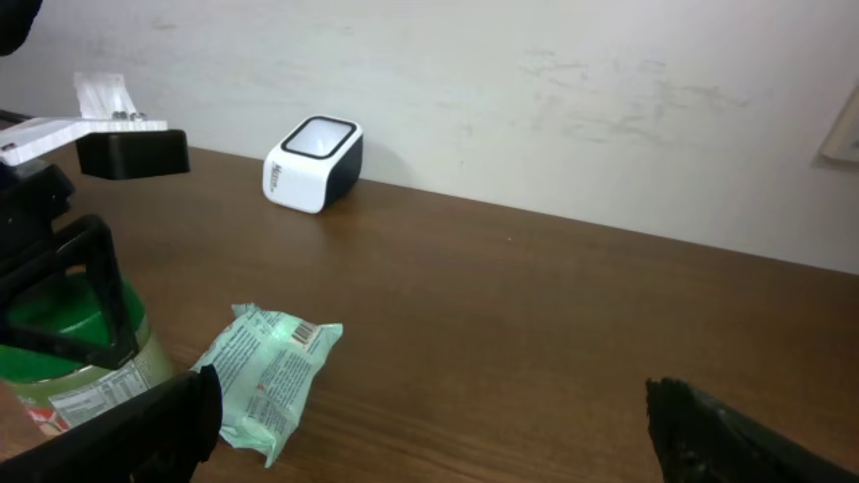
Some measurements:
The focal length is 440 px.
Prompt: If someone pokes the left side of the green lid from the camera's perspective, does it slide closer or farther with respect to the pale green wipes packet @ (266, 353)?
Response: closer

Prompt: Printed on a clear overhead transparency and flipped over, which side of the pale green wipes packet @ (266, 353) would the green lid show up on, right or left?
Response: right

